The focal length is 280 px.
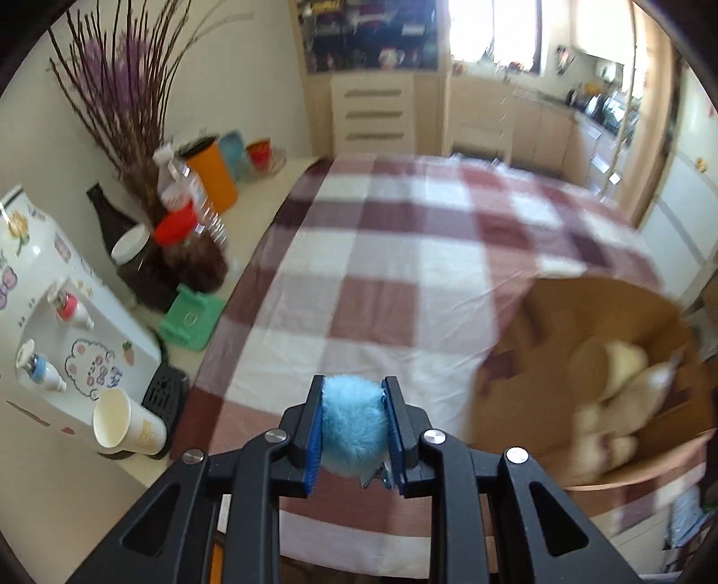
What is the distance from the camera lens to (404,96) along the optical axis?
1.422 meters

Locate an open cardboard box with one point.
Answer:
(516, 360)

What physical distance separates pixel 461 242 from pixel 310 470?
39.7 cm

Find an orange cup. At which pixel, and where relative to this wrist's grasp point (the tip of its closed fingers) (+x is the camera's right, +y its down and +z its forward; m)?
(213, 180), offset (-0.286, -0.280, 0.334)

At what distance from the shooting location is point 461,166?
22.84 inches

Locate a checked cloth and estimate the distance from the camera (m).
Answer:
(382,270), 0.343 m

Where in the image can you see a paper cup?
(124, 425)

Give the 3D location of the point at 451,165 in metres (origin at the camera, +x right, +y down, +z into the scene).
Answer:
(0.229, -0.325, 0.572)

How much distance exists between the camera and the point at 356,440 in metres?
0.089

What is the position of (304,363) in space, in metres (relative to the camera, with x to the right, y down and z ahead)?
(-0.050, 0.060, 0.261)

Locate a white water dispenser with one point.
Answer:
(54, 306)

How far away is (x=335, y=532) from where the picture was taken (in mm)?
168

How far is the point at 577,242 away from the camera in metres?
0.458

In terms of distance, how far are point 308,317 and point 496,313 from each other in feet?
0.756

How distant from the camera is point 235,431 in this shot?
212 mm

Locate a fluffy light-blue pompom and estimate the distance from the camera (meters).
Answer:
(355, 427), 0.092 meters

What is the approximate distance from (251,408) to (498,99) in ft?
7.196

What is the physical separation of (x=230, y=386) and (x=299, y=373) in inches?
2.73

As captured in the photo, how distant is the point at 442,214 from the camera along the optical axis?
433 millimetres

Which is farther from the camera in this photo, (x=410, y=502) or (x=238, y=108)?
(x=238, y=108)

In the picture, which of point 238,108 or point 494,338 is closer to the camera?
point 494,338

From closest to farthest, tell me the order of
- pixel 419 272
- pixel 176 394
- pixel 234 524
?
pixel 234 524 → pixel 176 394 → pixel 419 272

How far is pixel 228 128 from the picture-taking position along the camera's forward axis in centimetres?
94.7
